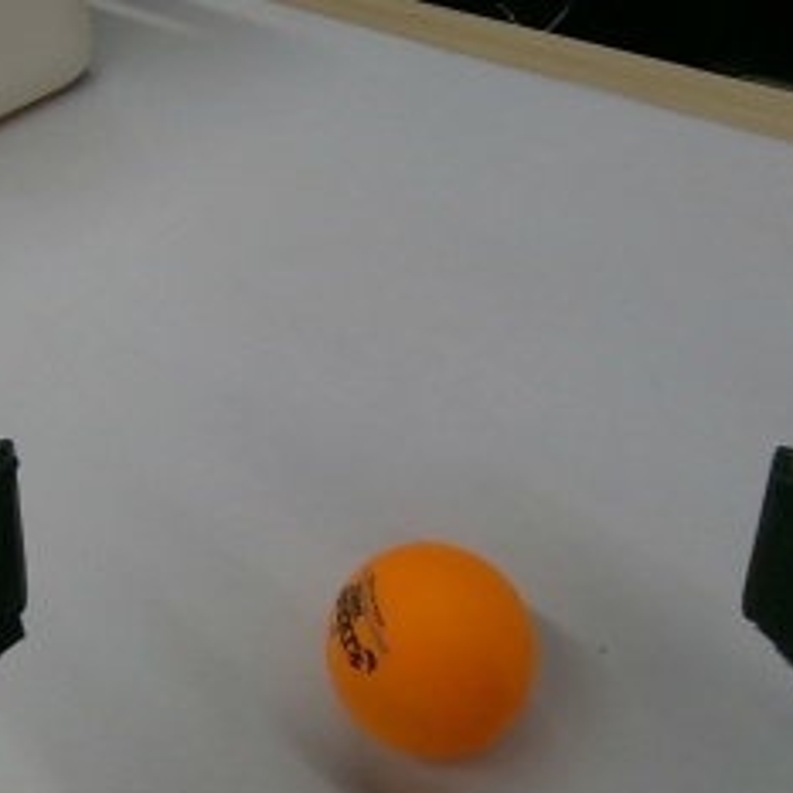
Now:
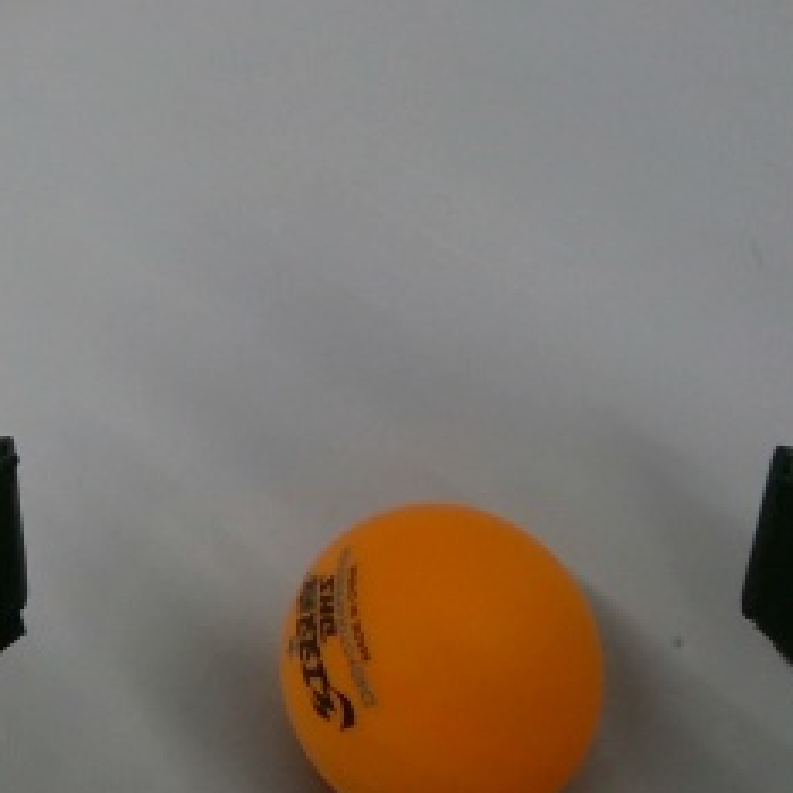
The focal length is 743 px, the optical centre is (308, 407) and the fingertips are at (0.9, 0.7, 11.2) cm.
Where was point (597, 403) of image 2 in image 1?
[542, 489]
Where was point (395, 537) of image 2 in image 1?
[400, 558]
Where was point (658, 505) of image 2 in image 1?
[585, 558]
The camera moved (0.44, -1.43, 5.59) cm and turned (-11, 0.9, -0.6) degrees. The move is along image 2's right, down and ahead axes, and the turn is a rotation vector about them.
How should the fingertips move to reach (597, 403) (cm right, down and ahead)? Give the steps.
Match in image 1: (542, 489)
Lens distortion: small
Corrected for the turn = (542, 489) rotated by (11, -0.9, 0.6) degrees = (528, 348)
Parallax in x = 528 - 597 = -69 px
Pixels from centre = 528 - 308 = 220 px
Depth = (focal length × move right - pixels from centre × move ahead) / parallax = (743 × 0.44 - 220 × 5.59) / (-69) = (326.92 - 1229.8) / (-69) = -902.88 / (-69) = 13.1 cm
Right of the camera = (x - centre x) × depth / focal length = (597 - 308) × 13.1 / 743 = 5.1 cm
Down from the camera = (y - centre y) × depth / focal length = (403 - 407) × 13.1 / 743 = -0.1 cm
From the fingertips = (right, down, depth) - fingertips = (5.1, -0.1, 13.1) - (0.9, 0.7, 11.2) = (4.2, -0.8, 1.9) cm
Is that point where the fingertips would close? no
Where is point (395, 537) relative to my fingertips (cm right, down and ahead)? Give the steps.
Match in image 1: (400, 558)
Lens distortion: small
Corrected for the turn = (400, 558) rotated by (11, -0.9, 0.6) degrees = (386, 414)
Parallax in y = 414 - 537 = -123 px
Pixels from centre = 414 - 407 = 7 px
Depth = (focal length × move down - pixels from centre × move ahead) / parallax = (743 × (-1.43) - 7 × 5.59) / (-123) = (-1062.49 - 39.13) / (-123) = -1101.62 / (-123) = 9.0 cm
Right of the camera = (x - centre x) × depth / focal length = (395 - 308) × 9.0 / 743 = 1.1 cm
Down from the camera = (y - centre y) × depth / focal length = (537 - 407) × 9.0 / 743 = 1.6 cm
From the fingertips = (right, down, depth) - fingertips = (1.1, 1.6, 9.0) - (0.9, 0.7, 11.2) = (0.2, 0.9, -2.2) cm
Is that point where the fingertips would close? yes
